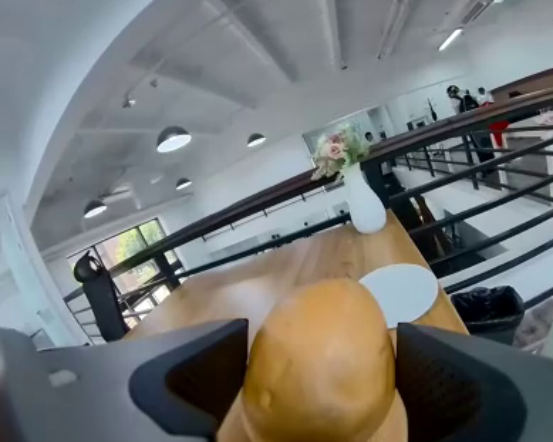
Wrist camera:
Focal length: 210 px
> Straight-line distance, the plate at (403, 290) to the golden-brown potato-like food at (319, 371)?
~0.31 m
> Straight-line distance, the surface at (512, 212) to the surface at (324, 60)?
~5.47 m
> Straight-line distance, the surface at (239, 169) to the surface at (329, 41)?
~4.38 m
> Straight-line distance, the surface at (255, 120) to the surface at (300, 184)?
~6.21 m
